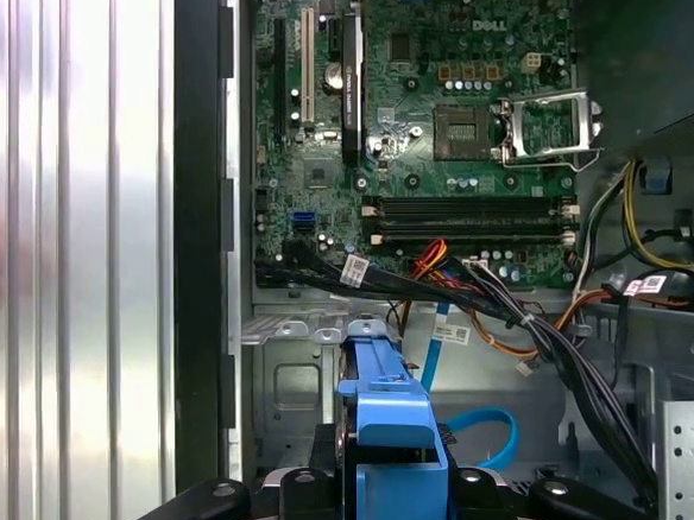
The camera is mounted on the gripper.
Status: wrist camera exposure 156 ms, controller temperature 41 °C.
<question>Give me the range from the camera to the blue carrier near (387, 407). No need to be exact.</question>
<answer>Approximately 0.11 m</answer>
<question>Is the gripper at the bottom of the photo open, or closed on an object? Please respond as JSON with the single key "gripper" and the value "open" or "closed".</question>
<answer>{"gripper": "closed"}</answer>
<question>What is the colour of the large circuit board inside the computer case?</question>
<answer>The circuit board is green.</answer>
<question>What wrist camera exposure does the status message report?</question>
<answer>156 ms</answer>
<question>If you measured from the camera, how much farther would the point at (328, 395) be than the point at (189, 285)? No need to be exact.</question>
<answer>Approximately 0.16 m</answer>
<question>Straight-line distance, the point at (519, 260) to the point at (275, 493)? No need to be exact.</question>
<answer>Approximately 0.29 m</answer>
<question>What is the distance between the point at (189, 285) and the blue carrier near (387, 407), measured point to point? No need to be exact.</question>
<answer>Approximately 0.12 m</answer>
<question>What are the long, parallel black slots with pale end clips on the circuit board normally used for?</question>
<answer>They are normally used to hold the computer's memory modules.</answer>
